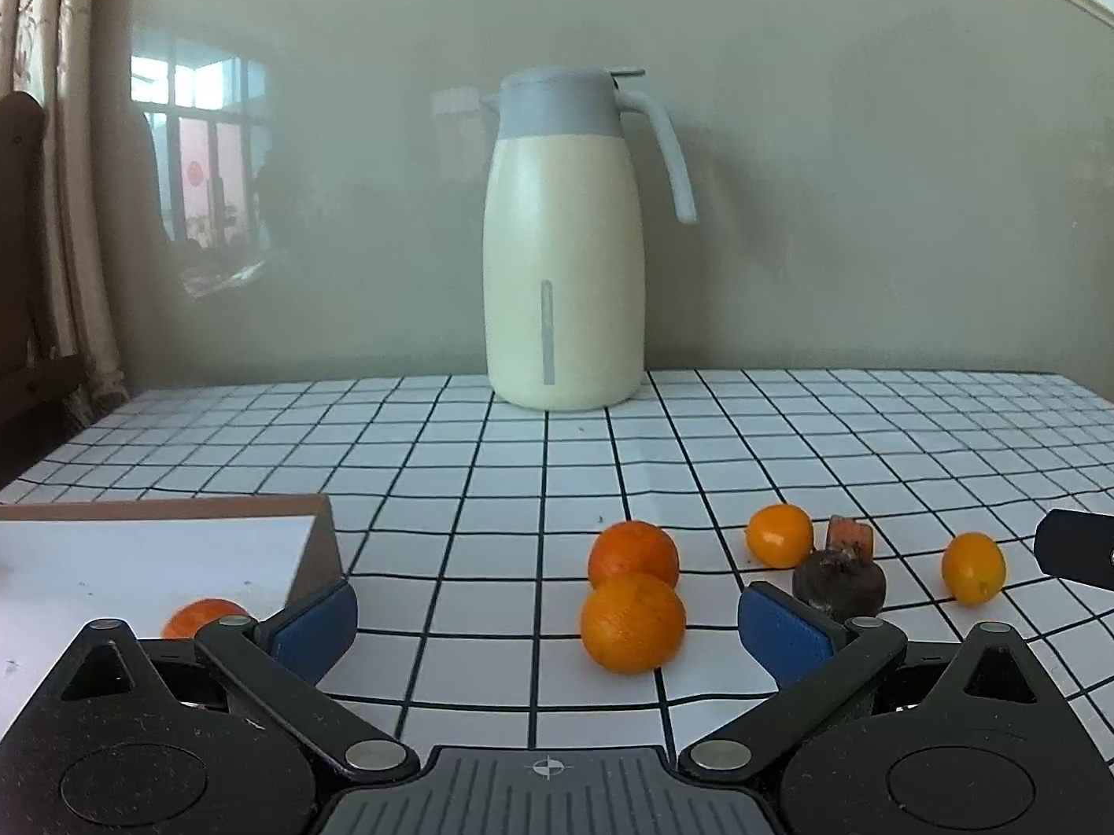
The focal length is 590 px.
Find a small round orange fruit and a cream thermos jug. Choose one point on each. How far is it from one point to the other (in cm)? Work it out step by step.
Small round orange fruit: at (634, 616), depth ≈ 20.0 cm
Cream thermos jug: at (564, 254), depth ≈ 41.2 cm
Gap across the image ≈ 20.0 cm
Depth gap = 41.2 − 20.0 = 21.2 cm
Total distance = √(gap across the image² + depth gap²) = √(20.0² + 21.2²) = 29.1 cm
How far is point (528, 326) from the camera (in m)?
0.434
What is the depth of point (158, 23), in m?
0.430
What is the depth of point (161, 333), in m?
0.576
